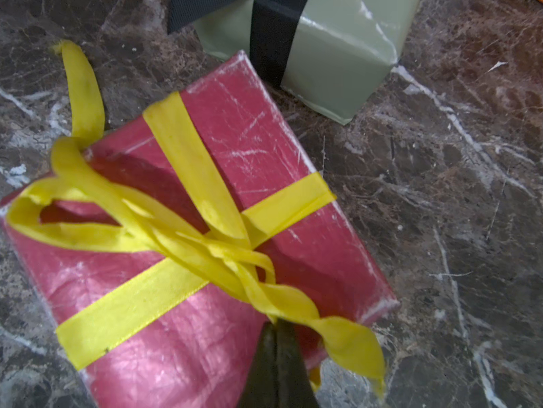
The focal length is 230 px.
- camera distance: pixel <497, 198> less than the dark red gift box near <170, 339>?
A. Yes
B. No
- B
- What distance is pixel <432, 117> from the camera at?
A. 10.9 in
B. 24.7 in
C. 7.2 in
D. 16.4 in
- C
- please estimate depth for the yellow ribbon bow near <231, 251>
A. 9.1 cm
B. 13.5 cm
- A
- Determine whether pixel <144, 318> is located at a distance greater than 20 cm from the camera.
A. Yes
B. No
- B
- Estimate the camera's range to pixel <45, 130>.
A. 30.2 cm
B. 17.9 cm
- B
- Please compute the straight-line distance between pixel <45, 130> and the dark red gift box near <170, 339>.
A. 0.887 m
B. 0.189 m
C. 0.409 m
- B
